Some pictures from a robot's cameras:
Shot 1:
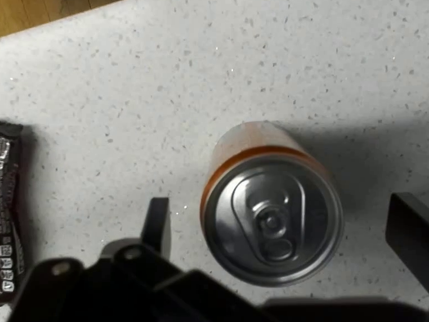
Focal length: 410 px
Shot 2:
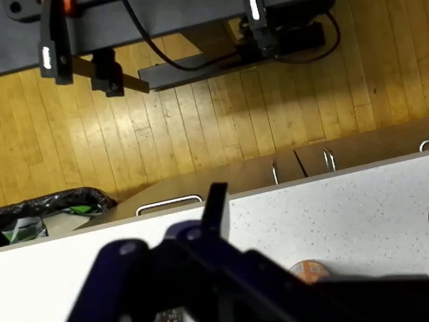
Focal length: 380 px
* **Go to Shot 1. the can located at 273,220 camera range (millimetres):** 149
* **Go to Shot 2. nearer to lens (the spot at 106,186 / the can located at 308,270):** can located at 308,270
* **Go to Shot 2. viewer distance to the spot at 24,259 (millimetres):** 489
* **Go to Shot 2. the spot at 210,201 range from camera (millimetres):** 141
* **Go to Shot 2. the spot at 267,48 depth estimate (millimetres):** 394
